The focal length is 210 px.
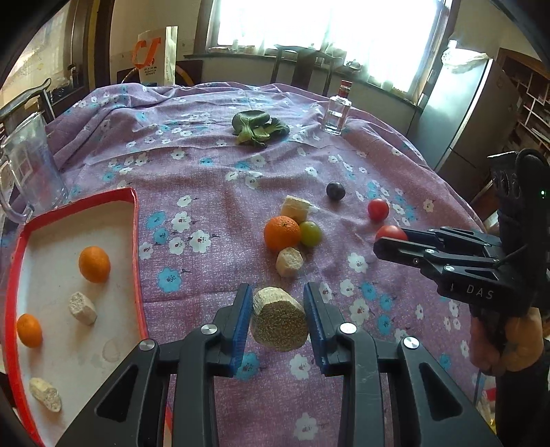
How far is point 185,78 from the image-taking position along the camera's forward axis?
113.9 cm

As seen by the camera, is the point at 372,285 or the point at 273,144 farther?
the point at 273,144

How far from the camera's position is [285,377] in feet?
0.466

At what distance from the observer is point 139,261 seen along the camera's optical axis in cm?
17.8

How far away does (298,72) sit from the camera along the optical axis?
109.2cm

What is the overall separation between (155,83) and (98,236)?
59.1 centimetres

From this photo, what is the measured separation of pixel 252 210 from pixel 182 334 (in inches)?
6.09

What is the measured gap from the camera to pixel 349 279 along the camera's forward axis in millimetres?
212

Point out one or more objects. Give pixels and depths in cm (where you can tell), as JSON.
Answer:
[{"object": "purple flowered cloth", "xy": [206, 206], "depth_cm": 23.8}, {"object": "red-rimmed tray", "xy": [132, 241]}]

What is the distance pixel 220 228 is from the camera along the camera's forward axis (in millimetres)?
223

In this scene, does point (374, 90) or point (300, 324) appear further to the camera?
point (374, 90)

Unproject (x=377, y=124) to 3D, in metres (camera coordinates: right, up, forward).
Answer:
(0.267, 0.297, 0.467)

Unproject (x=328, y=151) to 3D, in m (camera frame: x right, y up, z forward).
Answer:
(0.095, 0.162, 0.375)

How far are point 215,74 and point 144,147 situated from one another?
53.52 inches

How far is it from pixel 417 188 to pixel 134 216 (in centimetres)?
44.5

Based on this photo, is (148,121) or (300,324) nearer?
(300,324)

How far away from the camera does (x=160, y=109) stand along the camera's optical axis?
0.382 meters

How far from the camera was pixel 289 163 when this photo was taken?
32.8 cm
